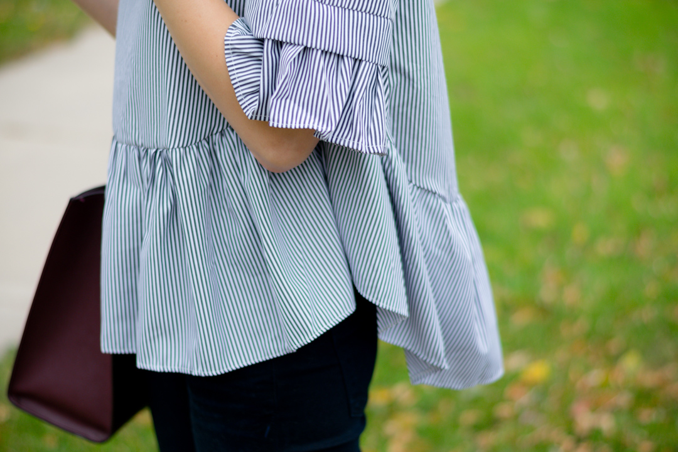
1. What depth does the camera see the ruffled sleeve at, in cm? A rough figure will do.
91 cm
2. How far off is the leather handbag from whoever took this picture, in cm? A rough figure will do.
121 cm
